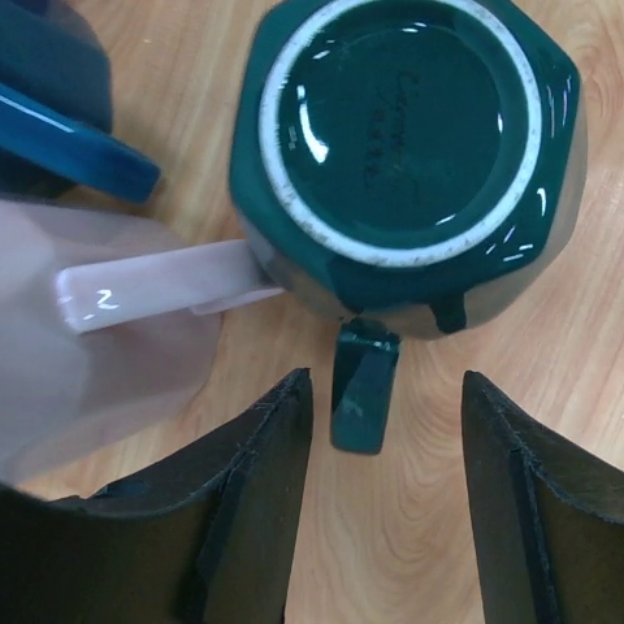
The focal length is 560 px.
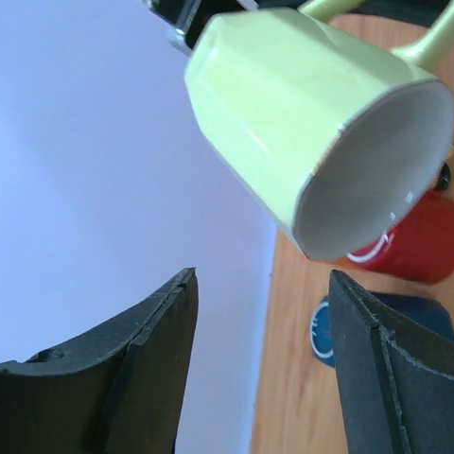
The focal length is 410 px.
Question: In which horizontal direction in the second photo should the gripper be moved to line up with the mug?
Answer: Right

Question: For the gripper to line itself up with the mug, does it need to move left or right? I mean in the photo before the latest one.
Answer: Left

